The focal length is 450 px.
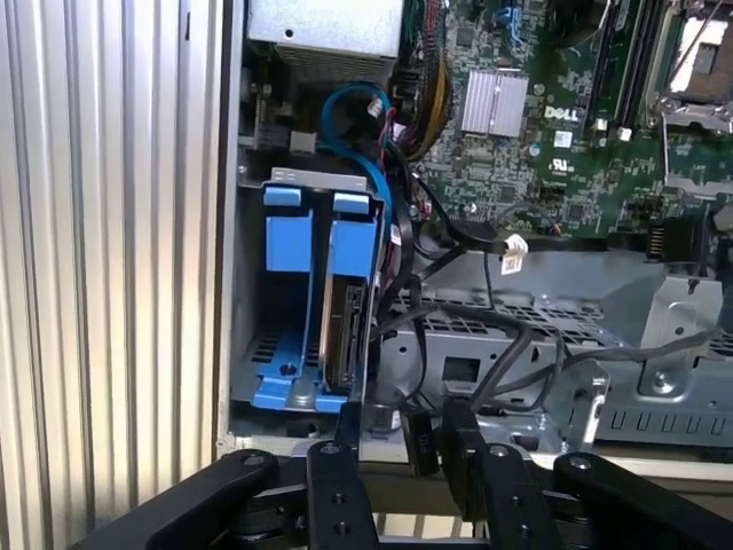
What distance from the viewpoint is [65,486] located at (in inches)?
16.22

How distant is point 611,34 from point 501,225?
15.1cm

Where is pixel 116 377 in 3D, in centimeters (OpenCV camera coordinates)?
(-21.8, 8.5, 39.0)

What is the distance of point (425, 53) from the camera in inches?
9.96

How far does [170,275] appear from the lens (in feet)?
1.219

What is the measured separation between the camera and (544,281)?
383 millimetres

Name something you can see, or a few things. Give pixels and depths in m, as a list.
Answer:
- disk [340, 332]: 0.232 m
- white plug [512, 246]: 0.239 m

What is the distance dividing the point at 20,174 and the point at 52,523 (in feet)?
1.045

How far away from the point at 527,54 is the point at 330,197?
0.209 metres

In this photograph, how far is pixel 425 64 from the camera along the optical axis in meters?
0.254

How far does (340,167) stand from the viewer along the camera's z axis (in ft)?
0.837

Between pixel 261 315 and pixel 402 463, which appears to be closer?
pixel 402 463

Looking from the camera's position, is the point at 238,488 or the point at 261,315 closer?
the point at 238,488

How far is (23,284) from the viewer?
36.5cm

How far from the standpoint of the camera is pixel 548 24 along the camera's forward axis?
1.047ft

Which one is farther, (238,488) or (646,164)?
(646,164)

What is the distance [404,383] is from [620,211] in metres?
0.224

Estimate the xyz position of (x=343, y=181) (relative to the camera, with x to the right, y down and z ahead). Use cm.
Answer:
(-1.1, -4.5, 20.7)
